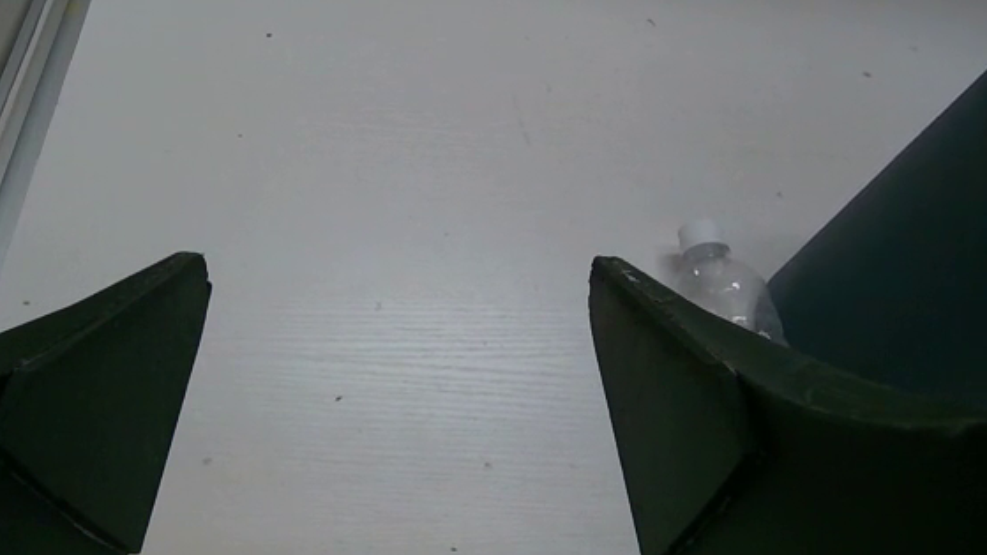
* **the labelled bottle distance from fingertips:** 14.8 inches
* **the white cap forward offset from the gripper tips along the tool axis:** 8.0 inches
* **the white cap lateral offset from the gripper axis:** right by 7.8 inches
